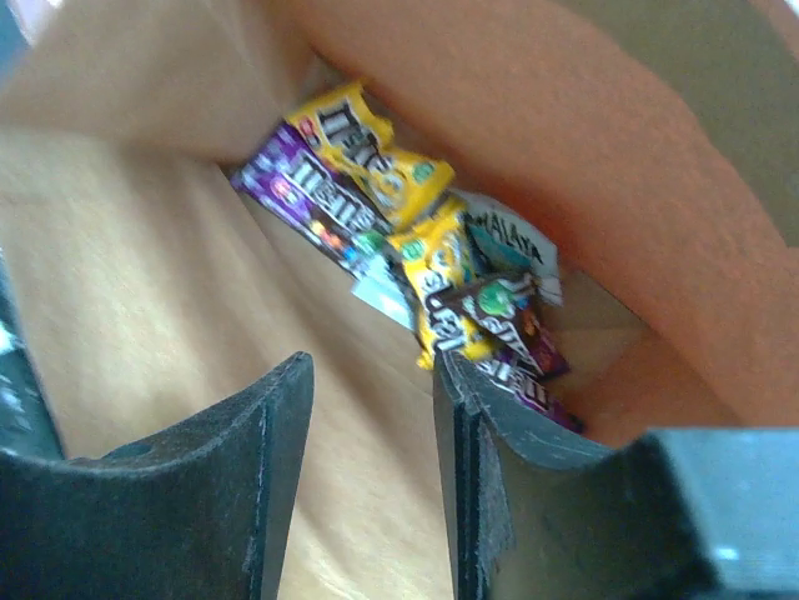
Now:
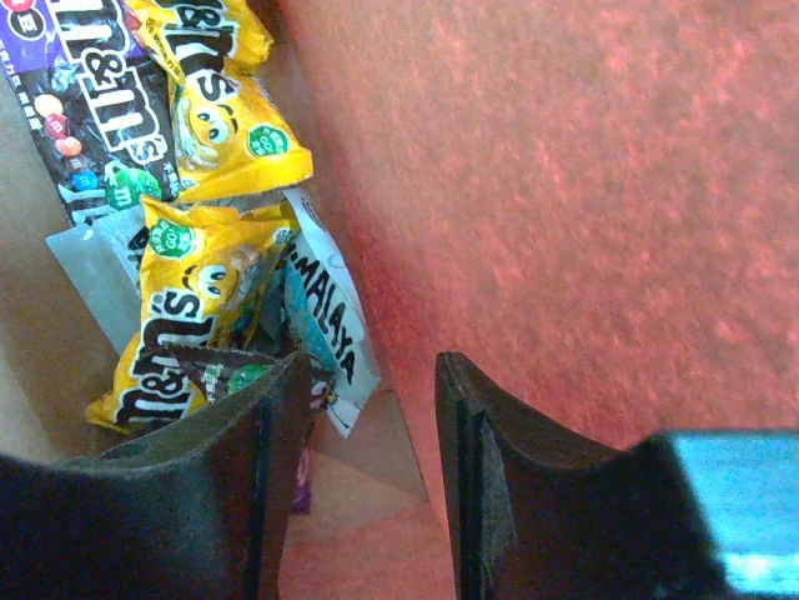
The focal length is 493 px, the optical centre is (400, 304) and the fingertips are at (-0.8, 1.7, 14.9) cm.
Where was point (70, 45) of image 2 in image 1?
[310, 194]
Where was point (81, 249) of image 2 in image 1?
[367, 287]
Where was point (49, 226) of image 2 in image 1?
[348, 286]
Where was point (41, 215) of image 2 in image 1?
[342, 283]
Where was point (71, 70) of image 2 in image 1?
[316, 205]
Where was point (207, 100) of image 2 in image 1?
[384, 173]
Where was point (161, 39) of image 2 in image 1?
[345, 160]
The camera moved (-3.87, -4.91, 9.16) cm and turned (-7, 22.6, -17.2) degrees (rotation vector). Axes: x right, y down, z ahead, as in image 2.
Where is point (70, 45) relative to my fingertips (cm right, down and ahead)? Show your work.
Same point in image 1: (310, 194)
Lens distortion: too large to triangulate
Depth by eye: about 19.9 cm
Right of the camera: about -13.5 cm
Down from the camera: about -10.6 cm
Offset = (right, down, depth) - fingertips = (-13.5, -10.6, 19.9) - (-0.8, 1.7, 14.9) = (-12.7, -12.3, 5.0) cm
Would the fingertips close on that exact spot? no
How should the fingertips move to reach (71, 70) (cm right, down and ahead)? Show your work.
Same point in image 1: (316, 205)
Lens distortion: too large to triangulate
Depth by eye: about 20.1 cm
Right of the camera: about -13.6 cm
Down from the camera: about -9.7 cm
Offset = (right, down, depth) - fingertips = (-13.6, -9.7, 20.1) - (-0.8, 1.7, 14.9) = (-12.8, -11.4, 5.2) cm
Would the fingertips close on that exact spot? no
